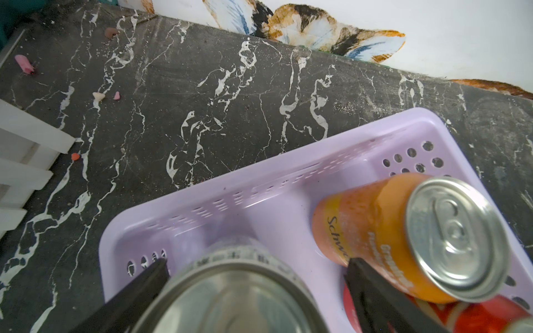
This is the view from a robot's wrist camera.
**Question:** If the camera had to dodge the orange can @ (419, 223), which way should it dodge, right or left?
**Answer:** left

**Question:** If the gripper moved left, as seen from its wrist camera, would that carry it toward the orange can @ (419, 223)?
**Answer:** no

